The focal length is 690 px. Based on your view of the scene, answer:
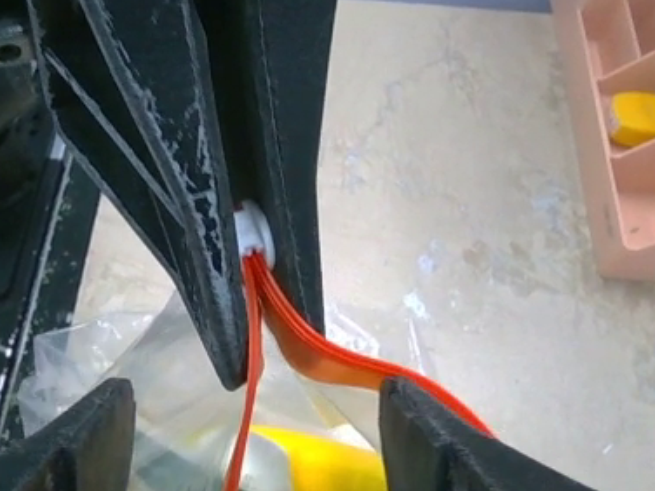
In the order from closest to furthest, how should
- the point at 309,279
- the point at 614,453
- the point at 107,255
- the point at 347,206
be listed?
1. the point at 309,279
2. the point at 614,453
3. the point at 107,255
4. the point at 347,206

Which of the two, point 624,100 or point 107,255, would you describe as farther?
point 624,100

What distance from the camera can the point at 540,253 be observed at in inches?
21.59

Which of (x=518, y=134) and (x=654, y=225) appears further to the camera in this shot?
(x=518, y=134)

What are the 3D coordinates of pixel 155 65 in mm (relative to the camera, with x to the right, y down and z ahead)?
(-27, -28, 109)

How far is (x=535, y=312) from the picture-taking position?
520 mm

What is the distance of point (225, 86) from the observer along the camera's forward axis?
124 mm

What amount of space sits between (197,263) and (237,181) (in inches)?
0.67

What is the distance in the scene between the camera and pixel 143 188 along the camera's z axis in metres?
0.150

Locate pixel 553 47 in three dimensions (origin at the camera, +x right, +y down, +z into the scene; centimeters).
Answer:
(20.6, -18.1, 67.3)

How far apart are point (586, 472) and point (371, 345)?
165mm

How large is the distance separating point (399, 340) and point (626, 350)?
0.165 meters

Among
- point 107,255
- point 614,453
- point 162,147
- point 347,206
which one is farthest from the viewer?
point 347,206

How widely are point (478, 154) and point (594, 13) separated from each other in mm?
167

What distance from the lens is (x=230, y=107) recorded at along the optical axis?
0.125 meters

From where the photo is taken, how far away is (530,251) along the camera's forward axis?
1.799 feet

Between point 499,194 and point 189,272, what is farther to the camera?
point 499,194

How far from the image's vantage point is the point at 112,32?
10.5cm

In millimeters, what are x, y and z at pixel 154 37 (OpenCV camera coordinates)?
(-27, -32, 108)

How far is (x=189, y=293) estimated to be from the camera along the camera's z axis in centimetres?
14.0

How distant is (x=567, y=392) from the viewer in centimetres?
48.8

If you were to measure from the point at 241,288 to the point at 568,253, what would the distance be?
467mm

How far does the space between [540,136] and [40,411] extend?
460 millimetres
